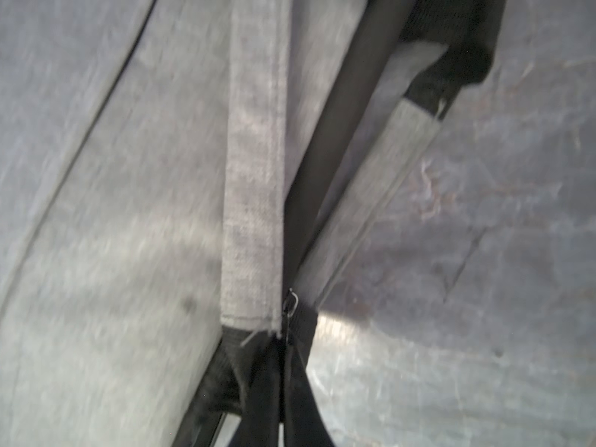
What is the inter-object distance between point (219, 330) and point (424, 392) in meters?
0.105

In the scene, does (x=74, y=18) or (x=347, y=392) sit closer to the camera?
(x=74, y=18)

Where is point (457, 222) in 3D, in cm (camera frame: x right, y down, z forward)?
(6.8, -0.1, 11.6)

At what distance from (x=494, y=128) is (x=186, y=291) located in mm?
134

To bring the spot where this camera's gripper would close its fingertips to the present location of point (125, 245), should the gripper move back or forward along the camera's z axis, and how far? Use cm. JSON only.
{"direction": "back", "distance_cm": 1.8}

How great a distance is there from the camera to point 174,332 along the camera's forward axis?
0.083m

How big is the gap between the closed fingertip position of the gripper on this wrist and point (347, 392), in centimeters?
5.9

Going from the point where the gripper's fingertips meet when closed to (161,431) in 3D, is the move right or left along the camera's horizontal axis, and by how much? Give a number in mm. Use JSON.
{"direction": "left", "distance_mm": 41}

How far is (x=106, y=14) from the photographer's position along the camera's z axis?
2.91 inches

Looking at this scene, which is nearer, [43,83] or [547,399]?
[43,83]

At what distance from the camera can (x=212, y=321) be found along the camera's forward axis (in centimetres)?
8.6

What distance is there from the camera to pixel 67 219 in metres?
0.075

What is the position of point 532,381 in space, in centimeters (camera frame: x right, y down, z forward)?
(10.2, 6.5, 12.1)

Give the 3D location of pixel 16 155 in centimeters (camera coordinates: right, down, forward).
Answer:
(-9.3, -2.1, 7.4)

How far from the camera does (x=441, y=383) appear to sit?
12.6 cm

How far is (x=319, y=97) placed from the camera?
0.087 m

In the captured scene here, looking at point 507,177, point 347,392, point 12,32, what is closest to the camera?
point 12,32

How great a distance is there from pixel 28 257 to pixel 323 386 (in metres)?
0.137

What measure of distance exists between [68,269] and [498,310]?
170mm

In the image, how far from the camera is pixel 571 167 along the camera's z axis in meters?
0.108

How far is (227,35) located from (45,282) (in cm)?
9.8

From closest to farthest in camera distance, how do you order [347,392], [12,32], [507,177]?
[12,32], [507,177], [347,392]

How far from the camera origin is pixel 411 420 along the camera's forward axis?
0.427 ft

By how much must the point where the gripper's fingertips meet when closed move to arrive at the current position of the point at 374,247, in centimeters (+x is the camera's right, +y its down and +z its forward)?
(4.4, -3.9, 2.6)

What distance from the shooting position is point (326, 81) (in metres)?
0.087
